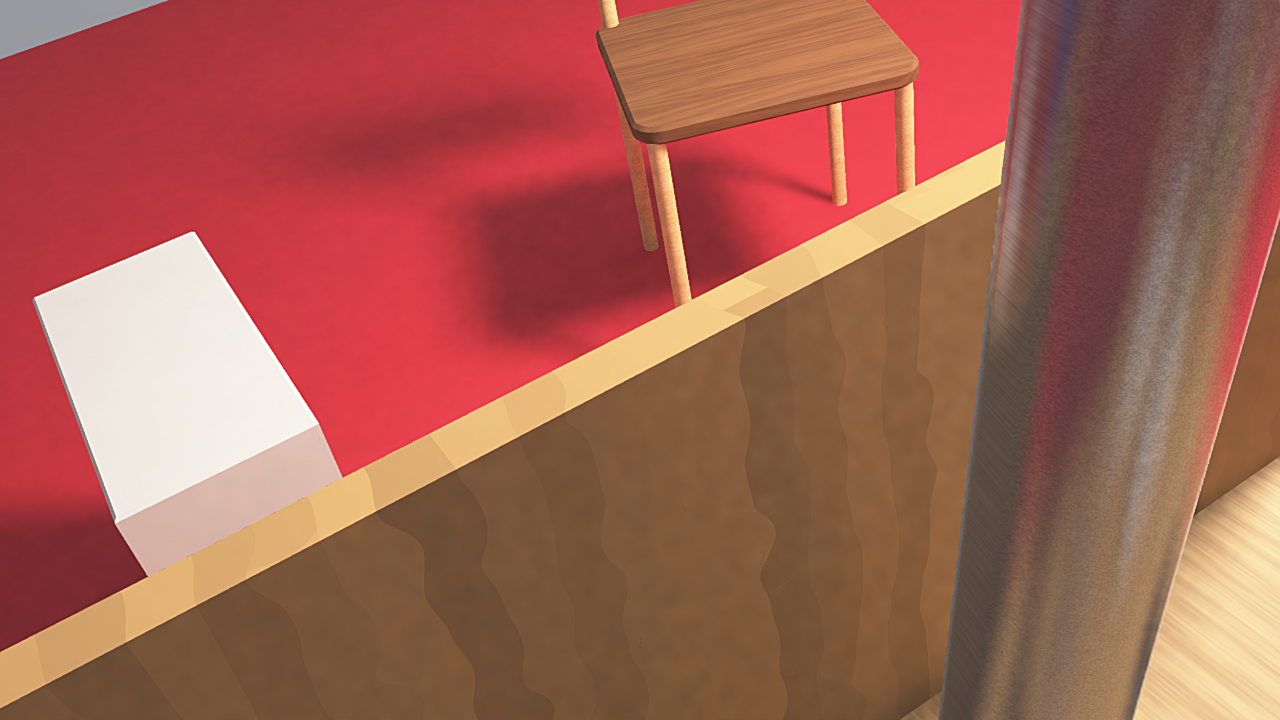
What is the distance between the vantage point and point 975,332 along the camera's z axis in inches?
17.87

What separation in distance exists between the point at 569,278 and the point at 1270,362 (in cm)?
176.6

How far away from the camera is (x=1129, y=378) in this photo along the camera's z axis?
22.2 centimetres

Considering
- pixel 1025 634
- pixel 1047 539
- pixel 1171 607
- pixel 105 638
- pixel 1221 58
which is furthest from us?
pixel 1171 607

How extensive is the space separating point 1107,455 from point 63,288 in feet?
5.098

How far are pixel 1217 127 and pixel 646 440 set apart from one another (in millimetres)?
225

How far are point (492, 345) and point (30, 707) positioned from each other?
1868mm

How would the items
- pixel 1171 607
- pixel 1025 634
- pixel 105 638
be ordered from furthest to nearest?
pixel 1171 607, pixel 105 638, pixel 1025 634

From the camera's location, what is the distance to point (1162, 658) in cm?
57.5

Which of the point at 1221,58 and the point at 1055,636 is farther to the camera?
the point at 1055,636

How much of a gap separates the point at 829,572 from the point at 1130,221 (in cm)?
29.7

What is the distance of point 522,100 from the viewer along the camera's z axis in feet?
9.587

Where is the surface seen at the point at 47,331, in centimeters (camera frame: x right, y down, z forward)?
(-72.3, -3.5, 146.9)

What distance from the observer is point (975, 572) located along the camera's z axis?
11.08 inches

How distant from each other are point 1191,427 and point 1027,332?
0.038 meters

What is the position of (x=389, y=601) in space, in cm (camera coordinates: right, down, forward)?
(-7.5, 7.3, 36.1)

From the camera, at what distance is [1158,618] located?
275 millimetres

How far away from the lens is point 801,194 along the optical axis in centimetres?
239.8

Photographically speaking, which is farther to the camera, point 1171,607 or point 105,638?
point 1171,607

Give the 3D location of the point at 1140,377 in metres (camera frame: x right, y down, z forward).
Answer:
(0.092, 0.003, 0.221)

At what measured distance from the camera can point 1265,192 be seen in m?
0.201

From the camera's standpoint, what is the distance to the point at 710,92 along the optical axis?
1.801 metres

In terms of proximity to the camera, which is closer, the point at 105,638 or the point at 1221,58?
the point at 1221,58
